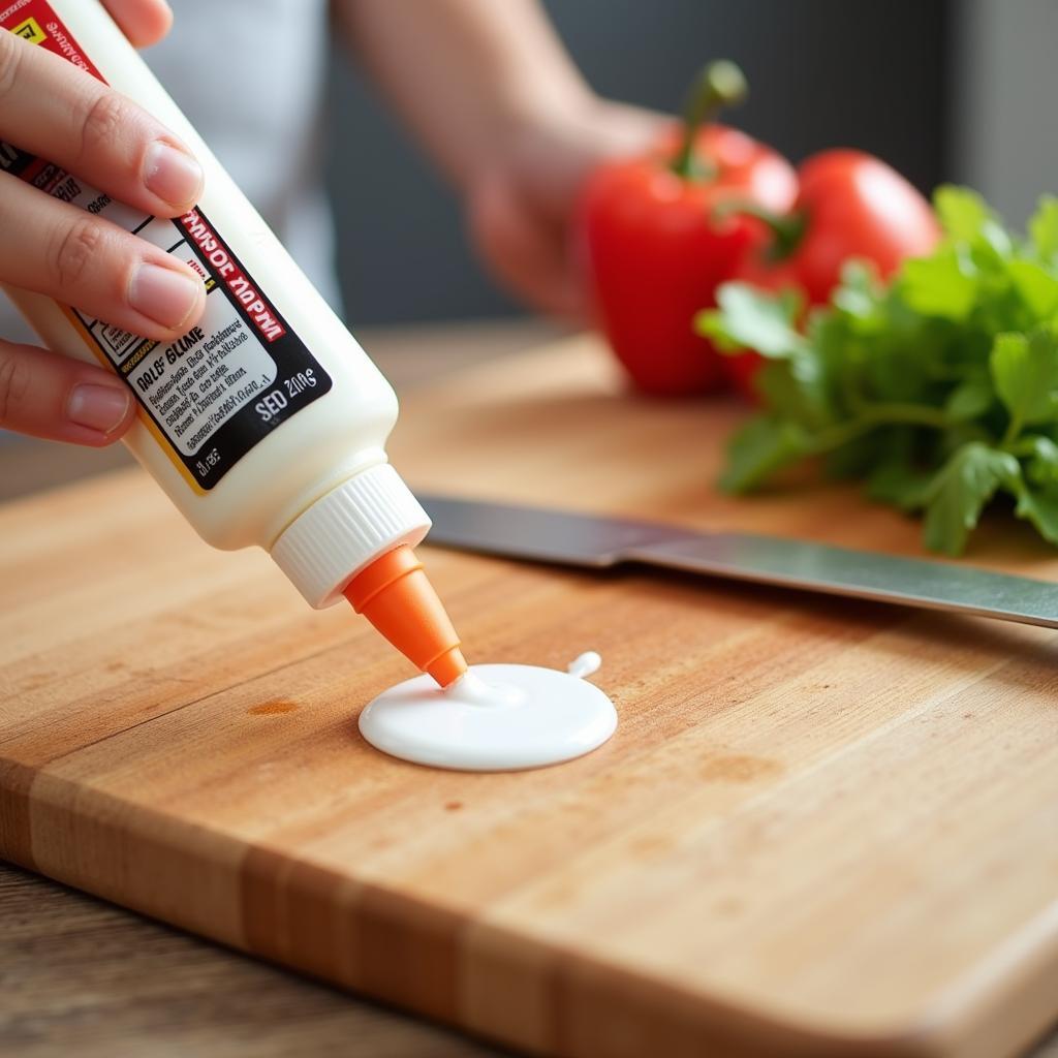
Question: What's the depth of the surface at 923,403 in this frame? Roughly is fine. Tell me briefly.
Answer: Maybe 23 inches.

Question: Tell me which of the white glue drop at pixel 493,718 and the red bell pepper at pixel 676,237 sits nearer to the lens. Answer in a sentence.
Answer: The white glue drop is the nearer one.

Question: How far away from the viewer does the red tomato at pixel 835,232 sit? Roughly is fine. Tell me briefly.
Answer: 27 inches.

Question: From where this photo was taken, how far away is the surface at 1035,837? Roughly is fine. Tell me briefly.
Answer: 16 inches, roughly.

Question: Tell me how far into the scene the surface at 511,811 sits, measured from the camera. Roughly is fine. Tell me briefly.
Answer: Roughly 16 inches from the viewpoint.

